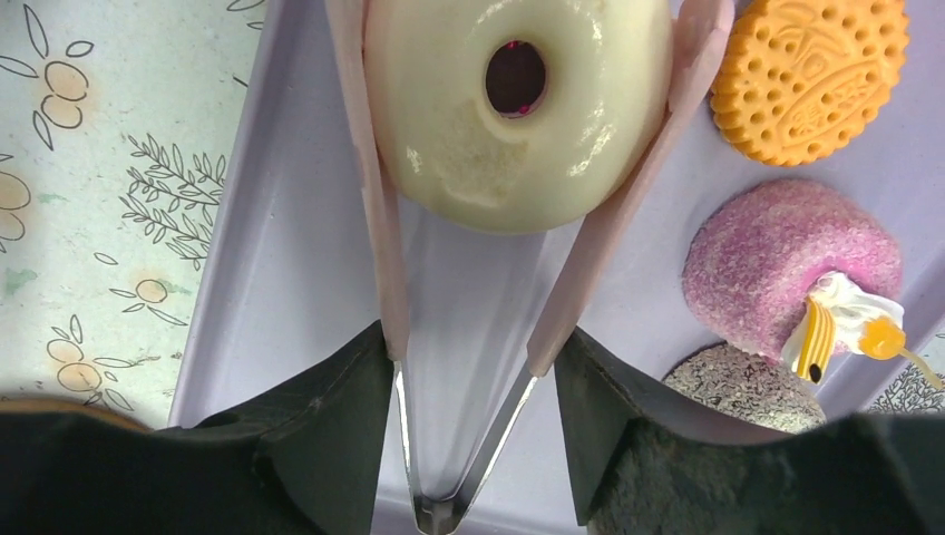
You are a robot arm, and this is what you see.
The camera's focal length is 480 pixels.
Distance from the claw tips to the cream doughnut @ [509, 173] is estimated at six centimetres.
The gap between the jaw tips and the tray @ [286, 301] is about six centimetres.
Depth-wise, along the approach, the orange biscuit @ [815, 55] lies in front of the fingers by four centimetres.
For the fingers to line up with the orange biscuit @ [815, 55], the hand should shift eight centimetres right.
